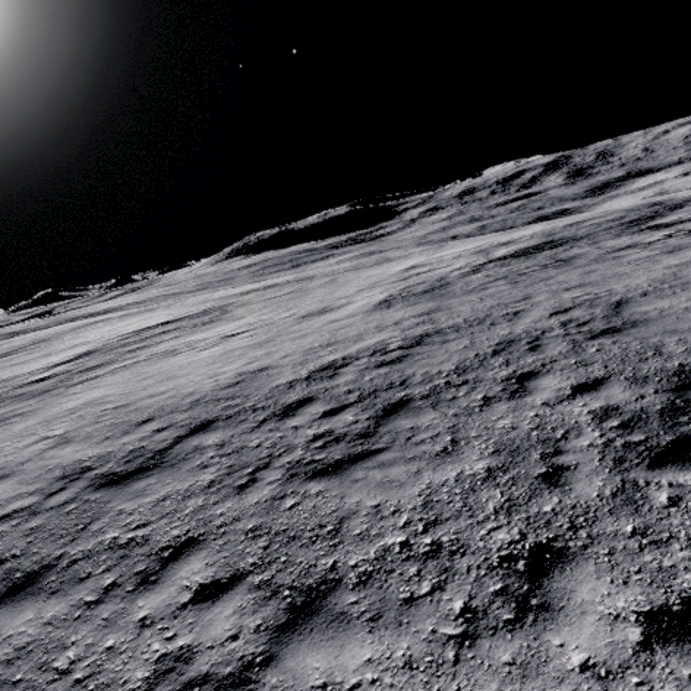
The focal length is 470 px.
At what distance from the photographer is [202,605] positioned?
4591mm

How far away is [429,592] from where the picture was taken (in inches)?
161

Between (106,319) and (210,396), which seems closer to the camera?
(210,396)

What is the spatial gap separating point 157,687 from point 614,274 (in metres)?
13.5

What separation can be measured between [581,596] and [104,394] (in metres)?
14.4

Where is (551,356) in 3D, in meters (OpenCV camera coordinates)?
(3.62, 0.23, 8.39)

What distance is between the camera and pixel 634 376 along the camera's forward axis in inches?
273

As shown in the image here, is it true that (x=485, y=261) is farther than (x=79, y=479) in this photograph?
Yes

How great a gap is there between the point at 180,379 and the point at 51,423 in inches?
143

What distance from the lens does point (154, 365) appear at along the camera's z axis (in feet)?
56.6

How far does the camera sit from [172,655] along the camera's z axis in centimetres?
408

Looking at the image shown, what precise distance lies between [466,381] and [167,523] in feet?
17.5

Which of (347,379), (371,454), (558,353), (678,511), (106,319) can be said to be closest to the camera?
(678,511)

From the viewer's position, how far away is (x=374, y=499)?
5610 mm

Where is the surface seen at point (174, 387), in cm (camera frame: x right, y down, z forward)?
(-482, 122, 1302)

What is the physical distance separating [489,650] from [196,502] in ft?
14.9

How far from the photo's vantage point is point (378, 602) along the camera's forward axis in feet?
13.5

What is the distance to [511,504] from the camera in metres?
4.94

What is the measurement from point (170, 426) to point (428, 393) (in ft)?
18.4

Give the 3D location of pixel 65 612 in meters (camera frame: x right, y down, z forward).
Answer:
(-3.18, 3.04, 4.99)

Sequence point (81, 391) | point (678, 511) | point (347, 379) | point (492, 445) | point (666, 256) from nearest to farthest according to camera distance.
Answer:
1. point (678, 511)
2. point (492, 445)
3. point (347, 379)
4. point (666, 256)
5. point (81, 391)

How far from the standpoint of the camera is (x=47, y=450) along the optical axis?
1060 centimetres

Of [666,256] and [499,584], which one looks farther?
[666,256]
